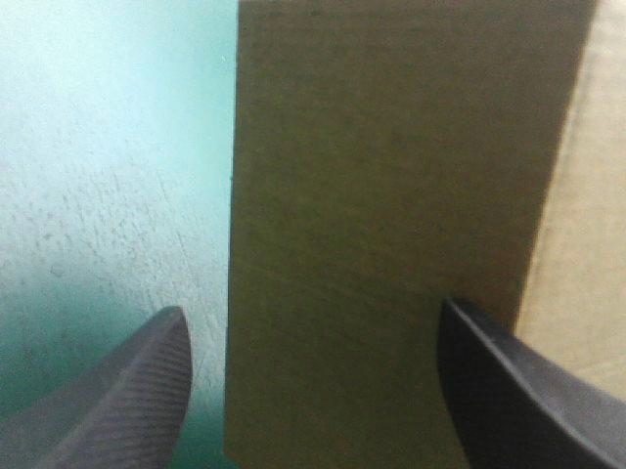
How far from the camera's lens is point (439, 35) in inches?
4.50

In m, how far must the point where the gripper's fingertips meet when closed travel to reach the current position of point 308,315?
0.03

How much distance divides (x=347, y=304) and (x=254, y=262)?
0.04 metres

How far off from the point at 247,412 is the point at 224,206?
0.34 m

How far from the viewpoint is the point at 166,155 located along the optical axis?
458 millimetres

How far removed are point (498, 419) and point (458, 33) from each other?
82 millimetres

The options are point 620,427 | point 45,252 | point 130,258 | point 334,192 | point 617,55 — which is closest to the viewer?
point 620,427

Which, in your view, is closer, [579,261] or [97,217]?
[579,261]

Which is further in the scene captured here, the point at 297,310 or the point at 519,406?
the point at 297,310

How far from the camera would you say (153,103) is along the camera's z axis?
0.47 m

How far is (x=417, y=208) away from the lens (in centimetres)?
12.3

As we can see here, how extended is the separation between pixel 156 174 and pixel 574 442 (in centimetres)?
41.6

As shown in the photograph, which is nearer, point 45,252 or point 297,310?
point 297,310

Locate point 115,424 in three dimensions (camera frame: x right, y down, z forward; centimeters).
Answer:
(-3.1, 3.4, 7.8)

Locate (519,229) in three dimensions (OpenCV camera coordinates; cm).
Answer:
(4.7, 0.4, 10.9)

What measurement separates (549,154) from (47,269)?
1.028 feet

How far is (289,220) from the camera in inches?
5.77

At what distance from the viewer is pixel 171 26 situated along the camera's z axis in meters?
0.55

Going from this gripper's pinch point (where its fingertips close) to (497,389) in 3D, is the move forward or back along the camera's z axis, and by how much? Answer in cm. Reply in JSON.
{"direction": "back", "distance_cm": 3.3}

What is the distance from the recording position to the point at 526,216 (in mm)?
107

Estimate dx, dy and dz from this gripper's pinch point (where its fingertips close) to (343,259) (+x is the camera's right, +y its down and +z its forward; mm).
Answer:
(8, -18, 17)

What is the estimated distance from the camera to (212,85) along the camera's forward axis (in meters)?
0.58

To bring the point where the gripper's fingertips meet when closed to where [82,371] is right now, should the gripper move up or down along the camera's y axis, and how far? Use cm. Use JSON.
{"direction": "down", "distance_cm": 7.1}

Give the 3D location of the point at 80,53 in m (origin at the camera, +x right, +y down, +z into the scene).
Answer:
(-0.195, -0.135, 0.417)

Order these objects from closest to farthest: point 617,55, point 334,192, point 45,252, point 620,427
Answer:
1. point 620,427
2. point 617,55
3. point 334,192
4. point 45,252

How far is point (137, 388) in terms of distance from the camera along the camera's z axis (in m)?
0.09

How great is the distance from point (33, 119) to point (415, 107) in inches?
12.90
